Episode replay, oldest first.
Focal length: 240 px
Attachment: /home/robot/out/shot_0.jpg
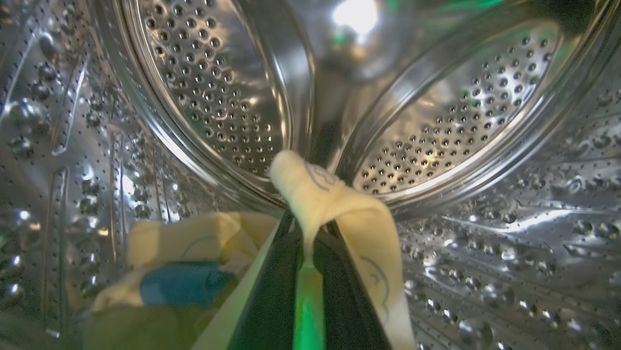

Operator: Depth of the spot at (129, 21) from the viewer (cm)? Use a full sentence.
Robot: In this image, the depth of the spot at (129, 21) is roughly 17.8 cm.
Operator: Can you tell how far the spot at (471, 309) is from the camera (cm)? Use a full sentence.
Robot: The range from the camera to the spot at (471, 309) is 16.7 cm.
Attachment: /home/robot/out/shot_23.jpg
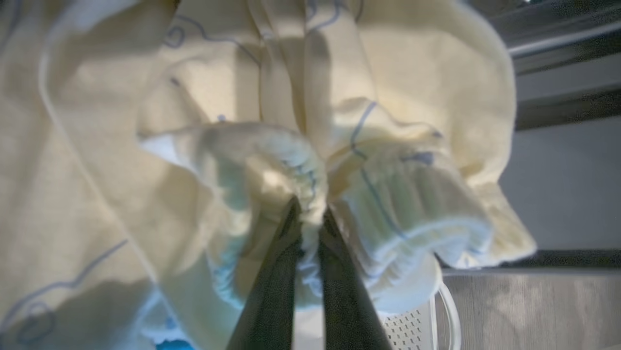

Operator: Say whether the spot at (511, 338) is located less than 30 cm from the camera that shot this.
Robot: no
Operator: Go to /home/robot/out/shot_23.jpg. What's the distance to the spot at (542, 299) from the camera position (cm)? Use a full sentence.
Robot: The estimated depth of the spot at (542, 299) from the camera is 49.2 cm.
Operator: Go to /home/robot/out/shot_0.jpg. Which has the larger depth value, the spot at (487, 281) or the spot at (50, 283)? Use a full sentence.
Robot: Between the spot at (487, 281) and the spot at (50, 283), the one lying at greater depth is the spot at (487, 281).
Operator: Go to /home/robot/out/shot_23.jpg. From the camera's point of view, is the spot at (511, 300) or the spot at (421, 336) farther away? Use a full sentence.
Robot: Of the spot at (421, 336) and the spot at (511, 300), the more distant from the viewpoint is the spot at (511, 300).
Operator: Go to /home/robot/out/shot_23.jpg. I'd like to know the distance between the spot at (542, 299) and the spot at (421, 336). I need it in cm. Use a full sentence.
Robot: The spot at (421, 336) lies at a distance from the spot at (542, 299) of about 43.9 cm.
